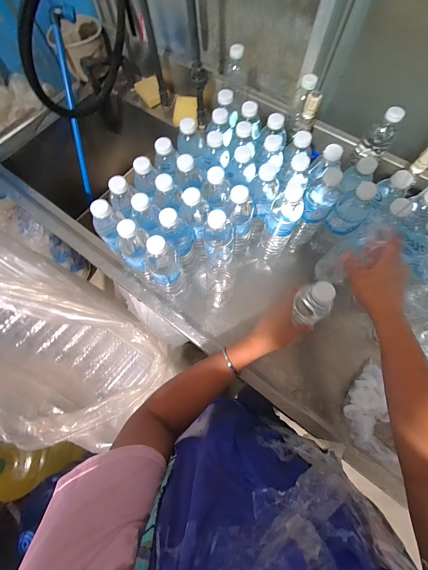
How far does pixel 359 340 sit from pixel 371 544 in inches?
15.35

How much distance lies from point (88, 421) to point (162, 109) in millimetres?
929

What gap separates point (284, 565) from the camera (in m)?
0.166

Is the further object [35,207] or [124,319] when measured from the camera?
[35,207]

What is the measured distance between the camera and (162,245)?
1.283ft

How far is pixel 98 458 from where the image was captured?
273mm

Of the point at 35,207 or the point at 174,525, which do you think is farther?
the point at 35,207

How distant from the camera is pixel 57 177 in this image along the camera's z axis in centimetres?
88.1

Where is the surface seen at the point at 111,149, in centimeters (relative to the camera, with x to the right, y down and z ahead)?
(-41.1, -54.4, 94.8)

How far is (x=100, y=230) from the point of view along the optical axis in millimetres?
443

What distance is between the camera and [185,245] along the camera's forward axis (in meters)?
0.478

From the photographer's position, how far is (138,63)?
79.6 cm

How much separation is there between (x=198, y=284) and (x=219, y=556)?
0.459 m

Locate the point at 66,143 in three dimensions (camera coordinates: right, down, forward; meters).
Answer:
(-0.543, -0.521, 0.868)

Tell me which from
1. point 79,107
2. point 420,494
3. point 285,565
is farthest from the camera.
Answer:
point 79,107

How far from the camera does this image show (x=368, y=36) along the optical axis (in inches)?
20.98

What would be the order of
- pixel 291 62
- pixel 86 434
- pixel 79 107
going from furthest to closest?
pixel 79 107 → pixel 291 62 → pixel 86 434

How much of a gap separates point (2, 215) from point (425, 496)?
1.419 metres

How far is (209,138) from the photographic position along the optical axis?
1.504 feet

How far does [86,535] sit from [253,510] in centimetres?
13.7

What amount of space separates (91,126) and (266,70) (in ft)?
2.029

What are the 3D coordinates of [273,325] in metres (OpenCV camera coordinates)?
(0.102, 0.071, 0.408)
